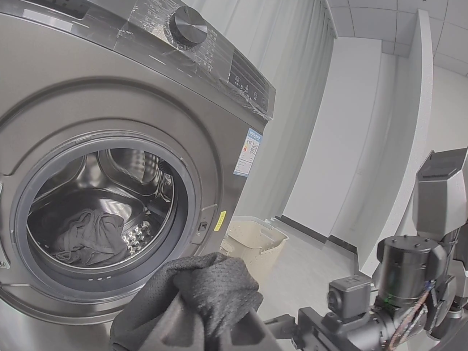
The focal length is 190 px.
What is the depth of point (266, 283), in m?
1.03
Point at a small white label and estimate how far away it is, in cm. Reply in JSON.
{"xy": [253, 139], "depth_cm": 44.7}
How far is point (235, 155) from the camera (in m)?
0.42
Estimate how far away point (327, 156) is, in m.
2.17
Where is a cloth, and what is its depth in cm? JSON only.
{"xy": [91, 238], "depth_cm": 41.1}
